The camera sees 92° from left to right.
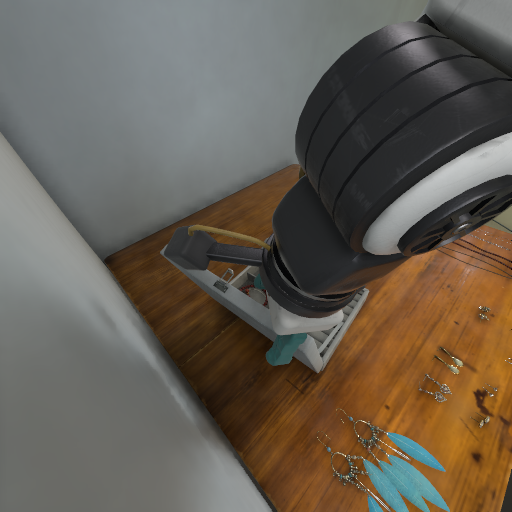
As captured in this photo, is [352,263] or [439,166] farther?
[352,263]

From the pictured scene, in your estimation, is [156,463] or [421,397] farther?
[421,397]

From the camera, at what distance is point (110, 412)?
62mm

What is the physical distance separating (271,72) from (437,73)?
2.907ft

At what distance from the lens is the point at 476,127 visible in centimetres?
5.7

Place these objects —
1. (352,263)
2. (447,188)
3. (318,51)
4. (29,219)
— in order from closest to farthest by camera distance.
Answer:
1. (447,188)
2. (352,263)
3. (29,219)
4. (318,51)

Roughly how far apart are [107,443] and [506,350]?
23.67 inches

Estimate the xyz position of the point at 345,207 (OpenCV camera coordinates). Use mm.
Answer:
(30, -16, 82)

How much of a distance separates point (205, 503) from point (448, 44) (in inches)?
6.66

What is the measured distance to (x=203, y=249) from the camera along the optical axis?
0.529 ft

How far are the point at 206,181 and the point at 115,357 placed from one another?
29.70 inches

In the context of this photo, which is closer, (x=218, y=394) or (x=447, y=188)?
(x=447, y=188)

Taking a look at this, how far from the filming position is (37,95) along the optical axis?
455 mm

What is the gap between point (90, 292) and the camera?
0.166 m

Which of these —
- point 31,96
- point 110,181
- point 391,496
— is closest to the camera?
point 391,496

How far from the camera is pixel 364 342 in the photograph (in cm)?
44.5

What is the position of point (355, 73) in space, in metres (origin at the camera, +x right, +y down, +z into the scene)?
(0.031, -0.058, 0.077)

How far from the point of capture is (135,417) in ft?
0.258

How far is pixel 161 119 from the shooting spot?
61.9 cm

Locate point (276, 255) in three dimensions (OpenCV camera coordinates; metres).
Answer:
(0.013, 0.000, 0.154)

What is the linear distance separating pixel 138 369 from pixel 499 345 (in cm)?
57.5

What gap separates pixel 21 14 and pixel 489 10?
2.132 ft

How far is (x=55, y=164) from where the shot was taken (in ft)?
1.701
